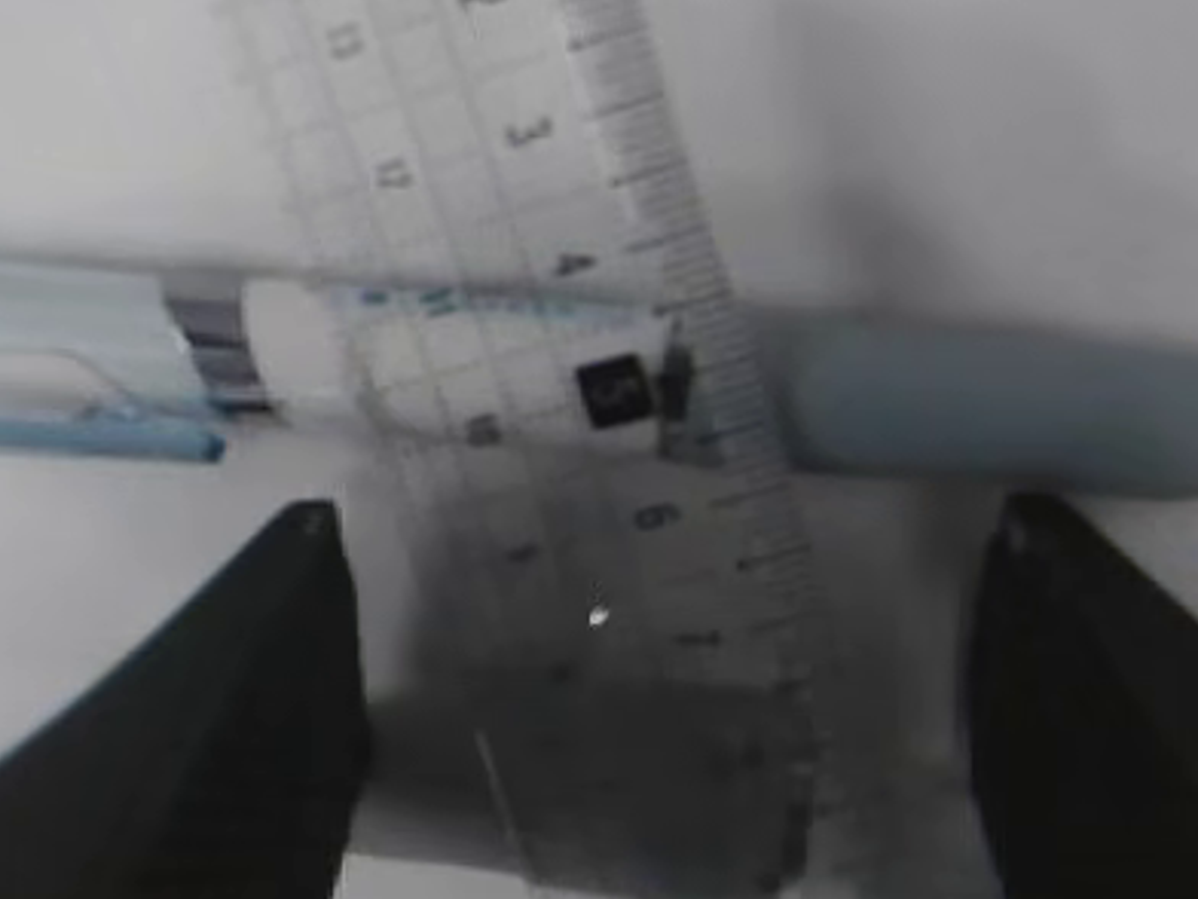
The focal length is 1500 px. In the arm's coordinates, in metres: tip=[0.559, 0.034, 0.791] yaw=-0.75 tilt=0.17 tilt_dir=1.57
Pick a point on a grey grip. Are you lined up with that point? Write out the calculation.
Grey grip: at (973, 408)
Going straight down, the gripper lands at: (658, 546)
Error right in the image ≈ 0.023 m
Error up in the image ≈ 0.015 m
Image right, in the arm's axes = (cos(yaw), sin(yaw)) = (cos(-0.75), sin(-0.75)) = (0.732, -0.682)
Image up, in the arm's axes = (-sin(yaw), cos(yaw)) = (0.682, 0.732)
Move = error right * image right + error up * image up = 0.023 * (0.732, -0.682) + 0.015 * (0.682, 0.732) = (0.027, -0.005) m
Goal = tip + move = (0.559, 0.034) + (0.027, -0.005) = (0.586, 0.029) m
Length of the move = sqrt(0.027^2 + (-0.005)^2) = 0.027 m
Lined up (within 0.02 m)? 0.027 >= 0.02, so no
